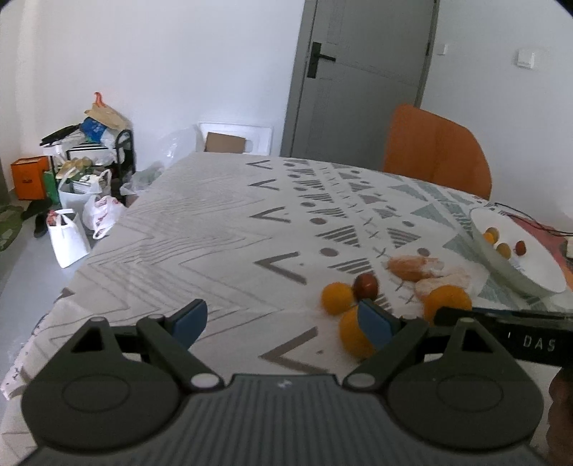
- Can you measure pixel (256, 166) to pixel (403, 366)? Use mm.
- 406 mm.
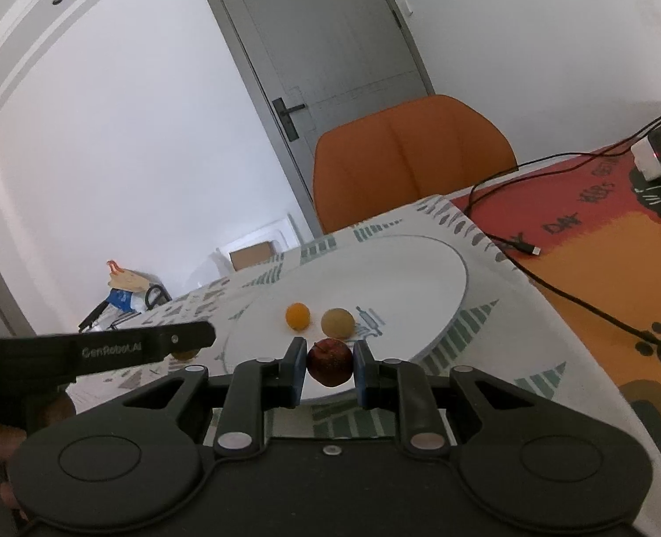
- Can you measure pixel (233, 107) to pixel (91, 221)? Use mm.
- 1207 mm.
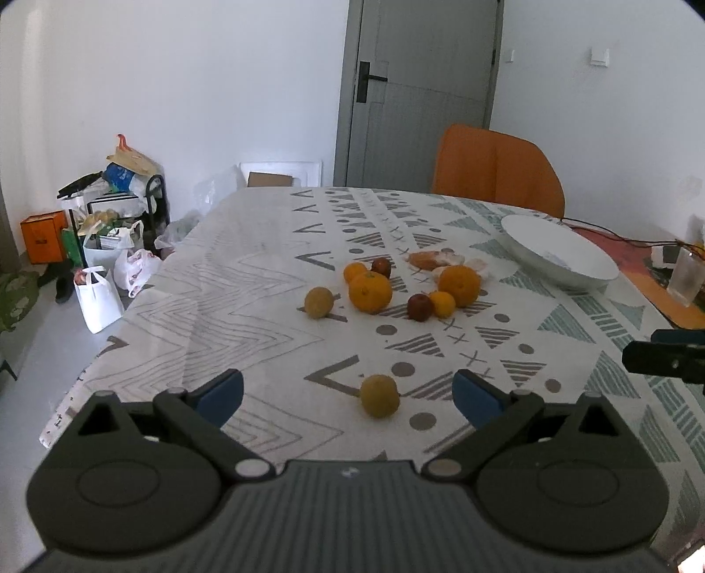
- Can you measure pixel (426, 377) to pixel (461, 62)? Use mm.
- 1927 mm.
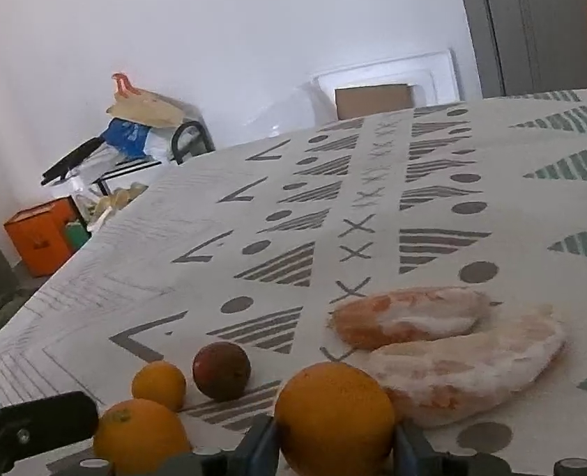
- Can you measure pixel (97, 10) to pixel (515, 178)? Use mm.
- 1983 mm.
